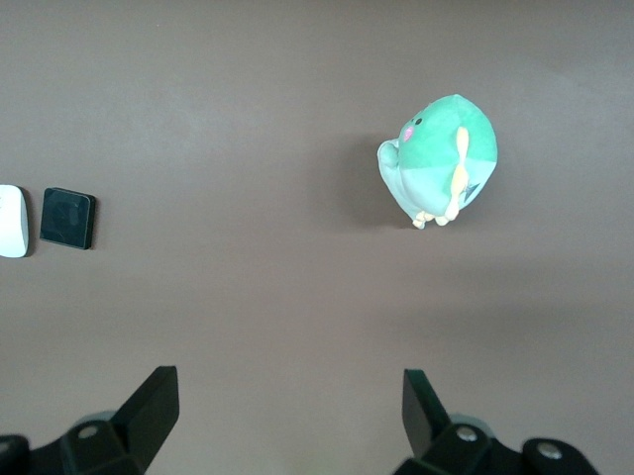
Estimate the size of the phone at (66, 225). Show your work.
True size ≈ 8.3 cm
Edge pixels: (65, 244), (70, 191)
Apparent size = √((70 − 65)² + (244 − 191)²) = 53 px
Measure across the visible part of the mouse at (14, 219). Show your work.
True size ≈ 11.3 cm
Edge pixels: (14, 185), (14, 257)
Apparent size = 257 − 185 = 72 px
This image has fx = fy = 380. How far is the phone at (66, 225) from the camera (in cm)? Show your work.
Distance = focal length × true size ÷ apparent size = 380 × 8.3 ÷ 53 = 59.5 cm
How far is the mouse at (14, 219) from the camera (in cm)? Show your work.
Distance = focal length × true size ÷ apparent size = 380 × 11.3 ÷ 72 = 59.6 cm
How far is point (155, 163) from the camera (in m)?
0.58
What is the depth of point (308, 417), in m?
0.63
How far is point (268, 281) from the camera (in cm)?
59.6
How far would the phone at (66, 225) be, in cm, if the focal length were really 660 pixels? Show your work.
Distance = focal length × true size ÷ apparent size = 660 × 8.3 ÷ 53 = 103.4 cm
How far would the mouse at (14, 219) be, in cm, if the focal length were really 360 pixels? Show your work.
Distance = focal length × true size ÷ apparent size = 360 × 11.3 ÷ 72 = 56.5 cm
